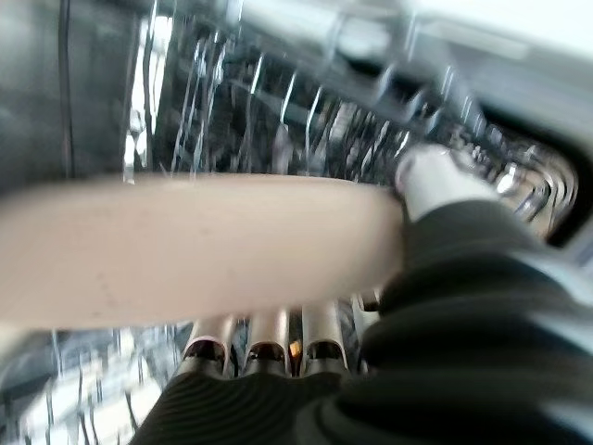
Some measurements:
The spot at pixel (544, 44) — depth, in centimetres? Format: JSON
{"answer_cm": 14.1}
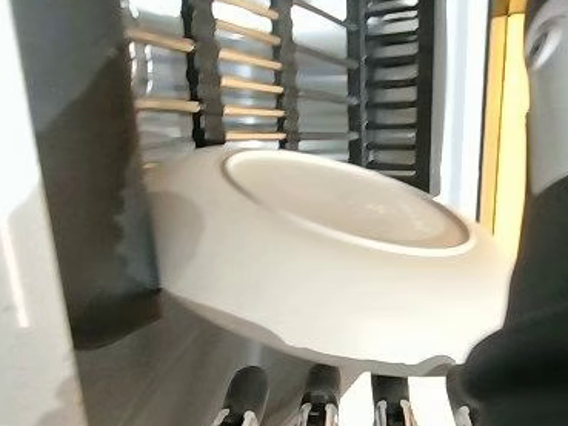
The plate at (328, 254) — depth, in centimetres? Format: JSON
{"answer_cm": 12.6}
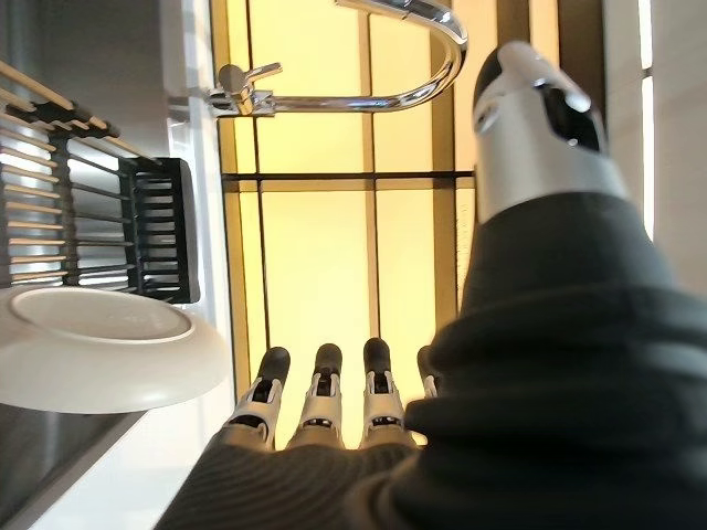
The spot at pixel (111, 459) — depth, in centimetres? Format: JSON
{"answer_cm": 28.2}
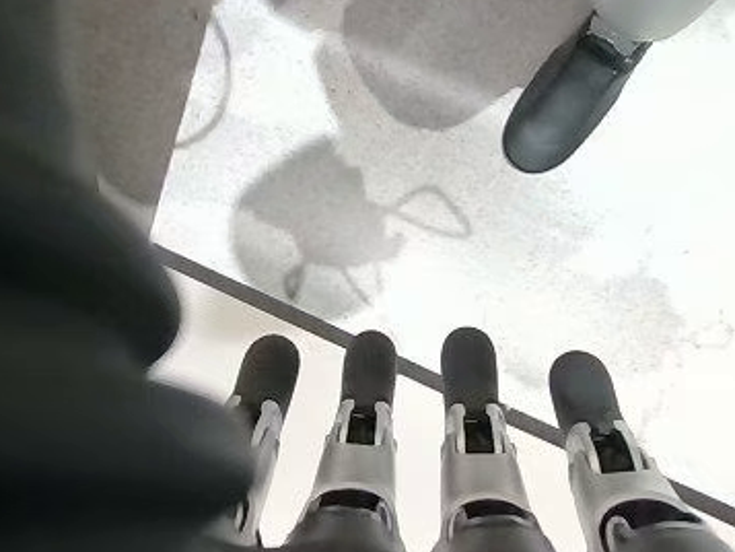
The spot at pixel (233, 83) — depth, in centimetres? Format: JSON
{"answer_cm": 60.7}
